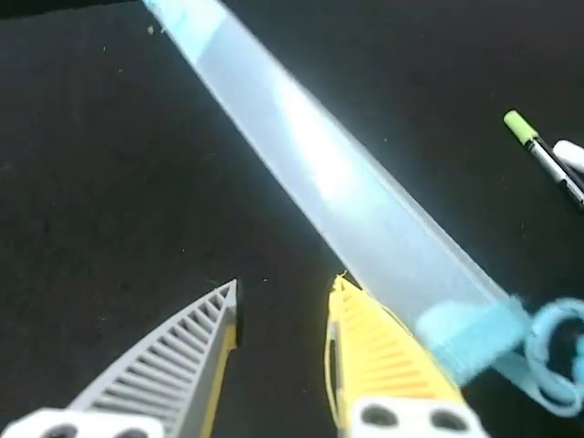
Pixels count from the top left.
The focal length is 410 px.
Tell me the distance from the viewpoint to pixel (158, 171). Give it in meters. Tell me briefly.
The range from the camera to pixel (158, 171) is 0.271 m.
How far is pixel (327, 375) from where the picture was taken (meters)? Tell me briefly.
Pixel (327, 375) lies at roughly 0.195 m from the camera.
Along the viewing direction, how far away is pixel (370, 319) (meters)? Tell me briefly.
Pixel (370, 319) appears at a camera distance of 0.105 m.
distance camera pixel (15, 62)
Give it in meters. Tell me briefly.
Relative to the camera, pixel (15, 62) sits at a depth of 0.346 m.
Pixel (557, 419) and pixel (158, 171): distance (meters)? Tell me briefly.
In the real scene, pixel (557, 419) and pixel (158, 171) are separated by 0.252 m, point to point.
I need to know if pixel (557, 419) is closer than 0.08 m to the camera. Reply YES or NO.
NO
